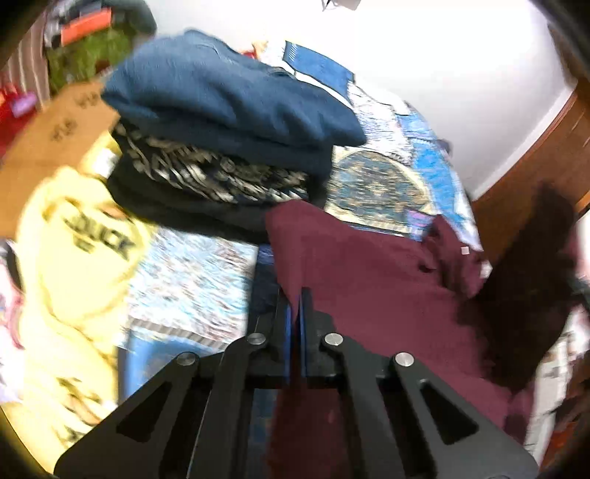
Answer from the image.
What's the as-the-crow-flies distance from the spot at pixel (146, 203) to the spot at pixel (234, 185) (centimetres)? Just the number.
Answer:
9.1
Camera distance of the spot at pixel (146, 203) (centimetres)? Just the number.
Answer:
18.5
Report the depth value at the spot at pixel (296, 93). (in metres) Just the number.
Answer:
0.164
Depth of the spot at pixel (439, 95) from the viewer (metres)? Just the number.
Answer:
1.007
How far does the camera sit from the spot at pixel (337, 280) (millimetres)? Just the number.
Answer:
170
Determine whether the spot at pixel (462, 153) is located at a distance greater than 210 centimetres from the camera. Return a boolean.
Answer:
False
